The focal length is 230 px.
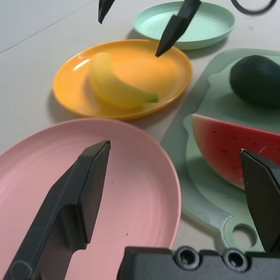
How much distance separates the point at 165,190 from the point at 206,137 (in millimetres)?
54

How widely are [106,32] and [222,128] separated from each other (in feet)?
1.215

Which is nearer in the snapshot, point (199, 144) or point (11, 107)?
point (199, 144)

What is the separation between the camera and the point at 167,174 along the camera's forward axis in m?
0.191

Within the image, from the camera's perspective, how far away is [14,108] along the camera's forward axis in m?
0.317

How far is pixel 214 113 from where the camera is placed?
26.0cm

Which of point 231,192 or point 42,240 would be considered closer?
point 42,240

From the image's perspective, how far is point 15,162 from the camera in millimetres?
222

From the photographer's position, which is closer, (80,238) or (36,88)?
(80,238)

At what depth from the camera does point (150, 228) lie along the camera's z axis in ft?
0.579

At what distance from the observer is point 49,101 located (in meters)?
0.317

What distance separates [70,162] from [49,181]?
0.026m

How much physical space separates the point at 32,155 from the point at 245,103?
0.240 metres

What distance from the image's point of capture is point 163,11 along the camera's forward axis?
0.477 metres

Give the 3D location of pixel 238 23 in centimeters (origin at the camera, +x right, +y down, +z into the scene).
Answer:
(18.8, -22.2, 42.5)

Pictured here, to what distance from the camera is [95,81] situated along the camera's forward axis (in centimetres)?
29.0

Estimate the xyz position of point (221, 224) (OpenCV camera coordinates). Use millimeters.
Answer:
(62, 64, 171)
